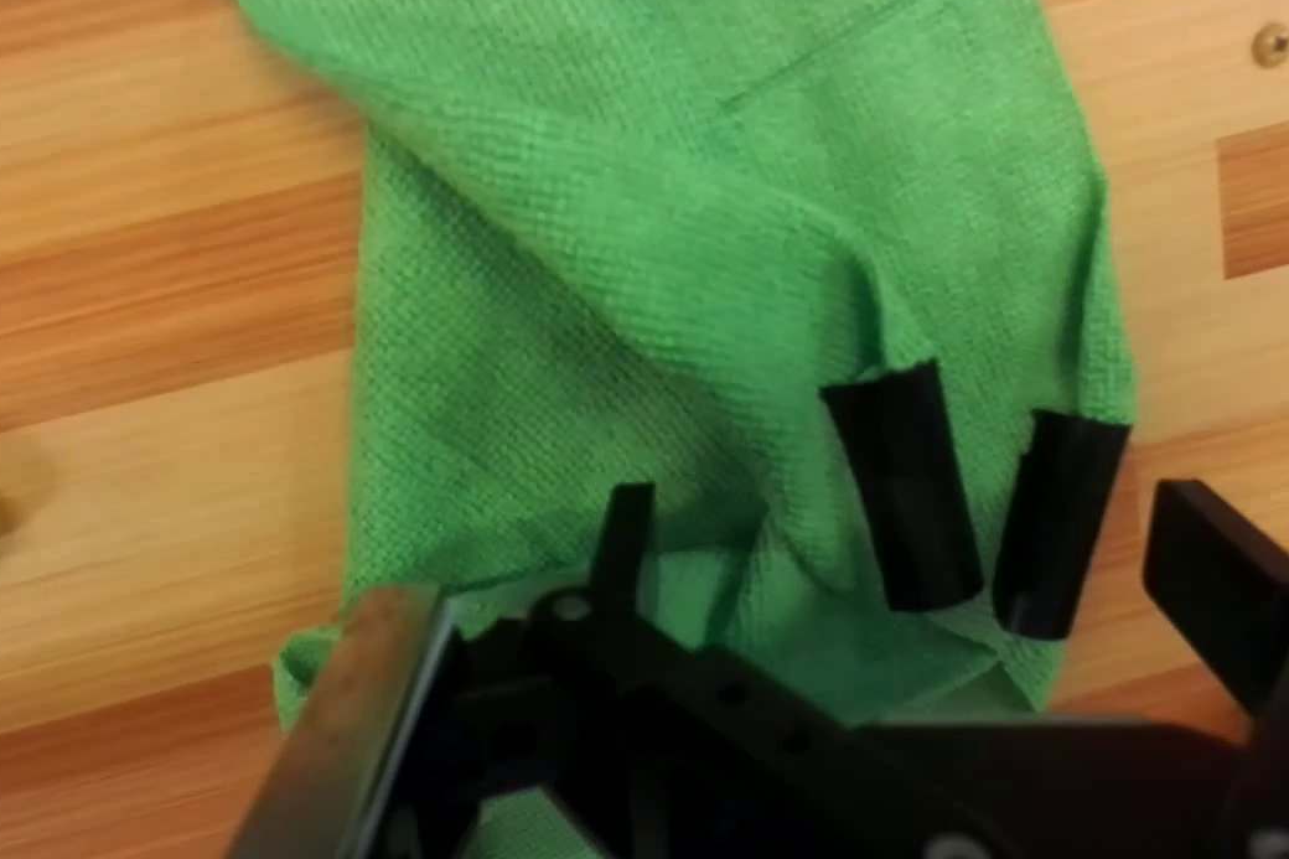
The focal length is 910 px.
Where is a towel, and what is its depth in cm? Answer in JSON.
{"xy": [735, 193], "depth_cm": 16.3}
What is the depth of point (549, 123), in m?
0.152
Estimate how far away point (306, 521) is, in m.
0.186
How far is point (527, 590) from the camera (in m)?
0.181
